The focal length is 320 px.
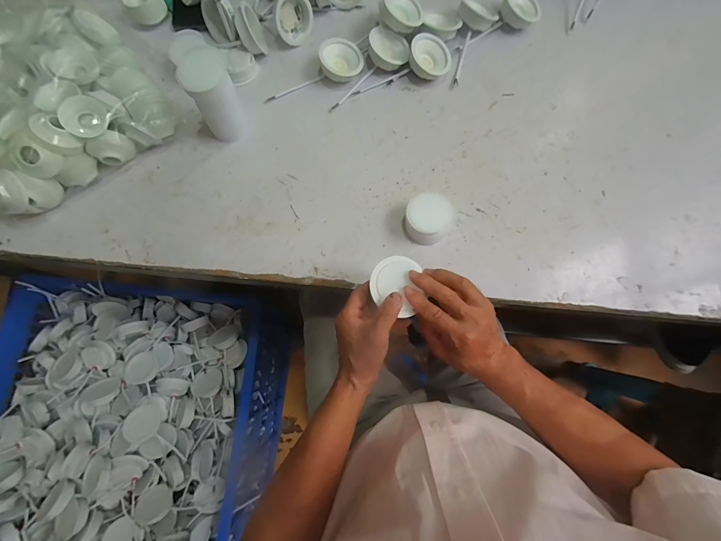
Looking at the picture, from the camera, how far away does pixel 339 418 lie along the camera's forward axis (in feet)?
1.103

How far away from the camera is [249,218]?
481 millimetres

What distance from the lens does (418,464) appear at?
29.2cm

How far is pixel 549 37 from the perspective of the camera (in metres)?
0.569

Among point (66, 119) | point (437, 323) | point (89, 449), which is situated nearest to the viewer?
point (437, 323)

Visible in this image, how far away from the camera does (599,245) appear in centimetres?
46.0

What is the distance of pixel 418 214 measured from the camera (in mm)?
440

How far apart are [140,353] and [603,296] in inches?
36.22

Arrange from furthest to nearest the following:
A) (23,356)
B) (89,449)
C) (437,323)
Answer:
(23,356), (89,449), (437,323)

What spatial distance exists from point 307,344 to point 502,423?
0.353 m

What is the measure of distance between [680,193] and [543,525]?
20.84 inches

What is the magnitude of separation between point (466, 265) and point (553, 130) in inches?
10.83

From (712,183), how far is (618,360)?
2.635ft

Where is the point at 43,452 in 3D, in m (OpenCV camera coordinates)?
(-0.667, 0.383, 0.668)

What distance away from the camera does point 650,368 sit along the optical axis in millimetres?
1010

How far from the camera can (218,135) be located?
19.83 inches

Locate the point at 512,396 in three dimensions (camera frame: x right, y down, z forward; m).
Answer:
(0.173, 0.143, 0.361)

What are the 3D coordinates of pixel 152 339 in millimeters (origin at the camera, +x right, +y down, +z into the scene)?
(-502, 167, 769)

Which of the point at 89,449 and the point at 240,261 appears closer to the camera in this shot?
the point at 240,261

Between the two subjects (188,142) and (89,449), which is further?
(89,449)

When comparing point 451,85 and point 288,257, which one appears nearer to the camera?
point 288,257

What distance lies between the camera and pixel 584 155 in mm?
498

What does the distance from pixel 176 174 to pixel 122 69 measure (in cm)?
17.5
